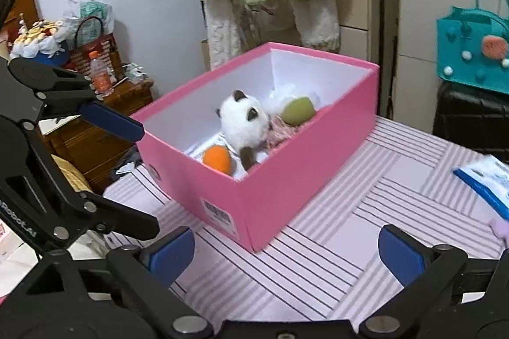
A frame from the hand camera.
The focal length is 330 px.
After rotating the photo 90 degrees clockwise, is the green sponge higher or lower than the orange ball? Lower
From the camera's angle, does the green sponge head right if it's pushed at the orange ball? No
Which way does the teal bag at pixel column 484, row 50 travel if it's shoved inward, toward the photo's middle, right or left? Left
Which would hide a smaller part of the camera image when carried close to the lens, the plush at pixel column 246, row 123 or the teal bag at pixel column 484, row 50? The plush
